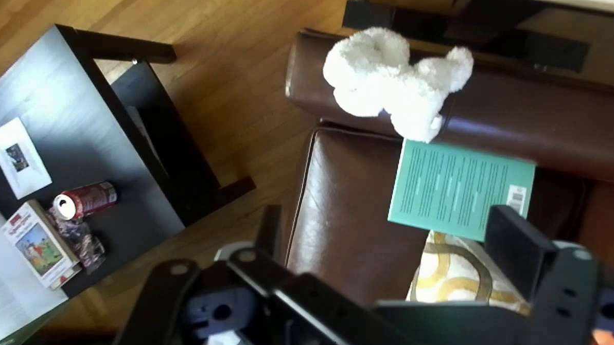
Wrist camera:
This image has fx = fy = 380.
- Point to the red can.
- [91, 198]
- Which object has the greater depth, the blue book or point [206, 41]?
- Point [206, 41].
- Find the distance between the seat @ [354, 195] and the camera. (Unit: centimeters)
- 77 cm.
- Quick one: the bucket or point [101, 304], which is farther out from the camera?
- I don't see the bucket anywhere in the frame.
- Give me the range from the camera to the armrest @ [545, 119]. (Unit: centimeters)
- 51 cm.
